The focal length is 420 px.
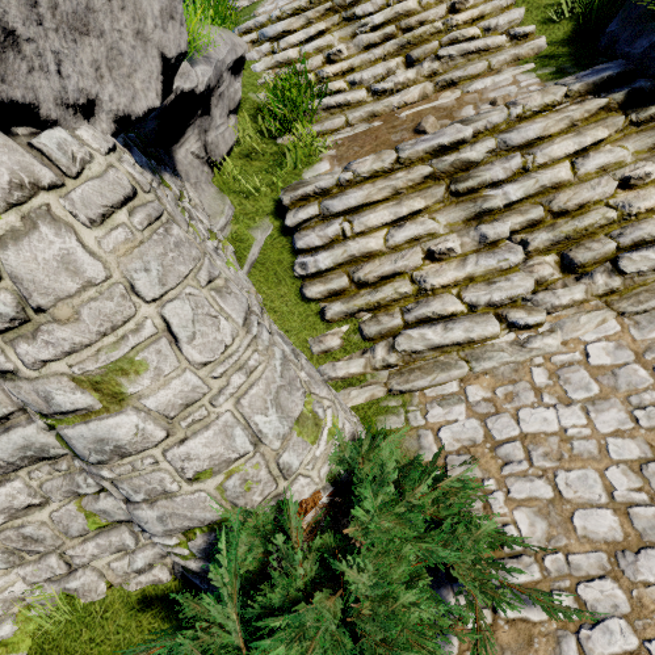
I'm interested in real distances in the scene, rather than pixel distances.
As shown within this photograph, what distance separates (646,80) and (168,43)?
5529 mm

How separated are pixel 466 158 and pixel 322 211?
1.92m

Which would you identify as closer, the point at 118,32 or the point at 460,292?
the point at 118,32

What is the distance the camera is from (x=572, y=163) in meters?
5.10

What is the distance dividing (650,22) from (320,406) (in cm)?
599

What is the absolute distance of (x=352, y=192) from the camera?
18.4 ft

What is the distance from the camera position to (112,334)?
2.62m

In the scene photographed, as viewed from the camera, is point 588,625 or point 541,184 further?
point 541,184

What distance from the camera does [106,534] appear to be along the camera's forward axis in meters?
3.43

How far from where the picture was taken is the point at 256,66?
7.84 m

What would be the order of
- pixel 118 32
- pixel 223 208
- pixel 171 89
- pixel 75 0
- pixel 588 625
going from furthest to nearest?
pixel 223 208, pixel 171 89, pixel 118 32, pixel 75 0, pixel 588 625

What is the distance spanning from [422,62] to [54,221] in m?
6.49

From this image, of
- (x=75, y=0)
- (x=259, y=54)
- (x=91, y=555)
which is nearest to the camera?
(x=75, y=0)

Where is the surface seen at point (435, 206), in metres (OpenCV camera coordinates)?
(1.36, -1.50, 5.32)

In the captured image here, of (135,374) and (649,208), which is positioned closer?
(135,374)

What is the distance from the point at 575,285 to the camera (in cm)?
448

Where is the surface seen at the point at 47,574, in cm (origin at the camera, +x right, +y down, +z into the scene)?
(-232, 206, 349)

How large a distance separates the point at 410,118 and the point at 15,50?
17.0 feet

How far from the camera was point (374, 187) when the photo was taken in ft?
18.1

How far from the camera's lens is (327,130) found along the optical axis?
695 centimetres

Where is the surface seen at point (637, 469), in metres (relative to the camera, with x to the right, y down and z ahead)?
(2.57, 1.18, 3.27)

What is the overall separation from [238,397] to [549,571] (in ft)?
8.58

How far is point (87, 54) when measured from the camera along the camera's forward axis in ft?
9.88
